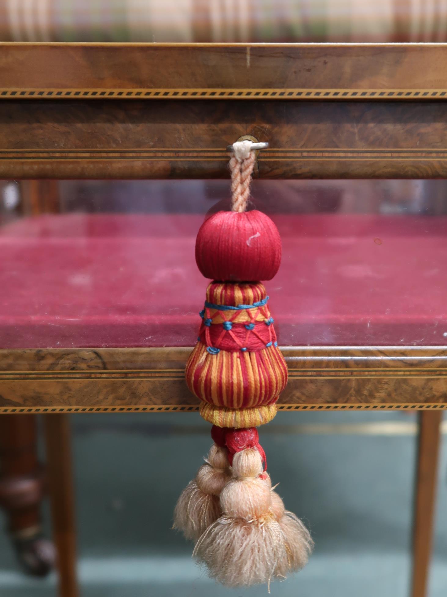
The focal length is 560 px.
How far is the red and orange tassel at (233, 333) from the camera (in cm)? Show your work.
Opposite edges: (233, 142), (278, 580)
Real span ≈ 25.9 cm
Span in the image = sqrt((278 - 233)^2 + (580 - 142)^2) = 440 px
Depth = focal length * real span / span in the image = 560 * 25.9 / 440 = 33.0 cm
